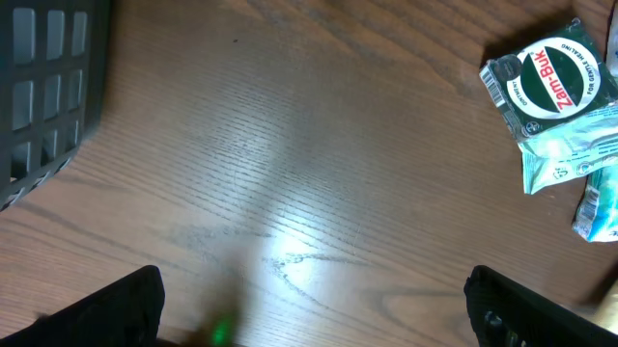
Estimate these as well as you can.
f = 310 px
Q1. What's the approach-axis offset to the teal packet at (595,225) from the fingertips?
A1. 148 millimetres

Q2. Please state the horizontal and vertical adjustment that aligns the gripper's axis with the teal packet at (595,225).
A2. 242 millimetres to the right, then 83 millimetres down

